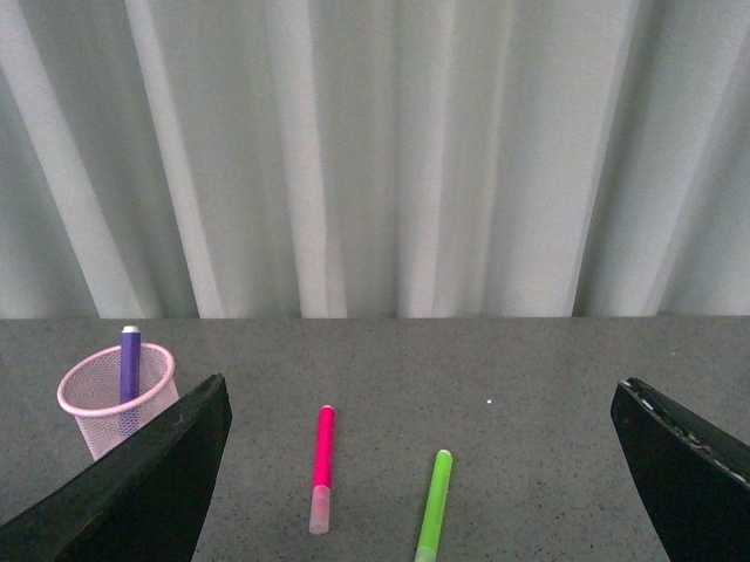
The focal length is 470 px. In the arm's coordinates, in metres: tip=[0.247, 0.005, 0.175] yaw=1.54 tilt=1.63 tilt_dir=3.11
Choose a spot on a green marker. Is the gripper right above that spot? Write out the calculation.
Green marker: at (443, 461)
Spot straight below the gripper: below the image
Offset right in the image: about 0.045 m
Offset up in the image: about 0.223 m
Image right, in the arm's axes = (cos(yaw), sin(yaw)) = (cos(1.54), sin(1.54)) = (0.031, 1.000)
Image up, in the arm's axes = (-sin(yaw), cos(yaw)) = (-1.000, 0.031)
Move = offset right * image right + offset up * image up = 0.045 * (0.031, 1.000) + 0.223 * (-1.000, 0.031) = (-0.222, 0.052) m
Goal = tip + move = (0.247, 0.005) + (-0.222, 0.052) = (0.025, 0.057) m
Length of the move = sqrt((-0.222)^2 + 0.052^2) = 0.228 m
Lined up (within 0.02 m)? 0.228 >= 0.02, so no
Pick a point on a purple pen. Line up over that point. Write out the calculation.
Purple pen: at (131, 334)
Spot straight below the gripper: below the image
Offset right in the image: about -0.237 m
Offset up in the image: about 0.280 m
Image right, in the arm's axes = (cos(yaw), sin(yaw)) = (cos(1.54), sin(1.54)) = (0.031, 1.000)
Image up, in the arm's axes = (-sin(yaw), cos(yaw)) = (-1.000, 0.031)
Move = offset right * image right + offset up * image up = -0.237 * (0.031, 1.000) + 0.280 * (-1.000, 0.031) = (-0.287, -0.228) m
Goal = tip + move = (0.247, 0.005) + (-0.287, -0.228) = (-0.040, -0.223) m
Length of the move = sqrt((-0.287)^2 + (-0.228)^2) = 0.367 m
Lined up already (within 0.02 m)? 0.367 >= 0.02, so no
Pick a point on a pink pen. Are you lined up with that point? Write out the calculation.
Pink pen: at (326, 420)
Spot straight below the gripper: below the image
Offset right in the image: about -0.065 m
Offset up in the image: about 0.272 m
Image right, in the arm's axes = (cos(yaw), sin(yaw)) = (cos(1.54), sin(1.54)) = (0.031, 1.000)
Image up, in the arm's axes = (-sin(yaw), cos(yaw)) = (-1.000, 0.031)
Move = offset right * image right + offset up * image up = -0.065 * (0.031, 1.000) + 0.272 * (-1.000, 0.031) = (-0.274, -0.057) m
Goal = tip + move = (0.247, 0.005) + (-0.274, -0.057) = (-0.027, -0.052) m
Length of the move = sqrt((-0.274)^2 + (-0.057)^2) = 0.280 m
Lined up (within 0.02 m)? 0.280 >= 0.02, so no
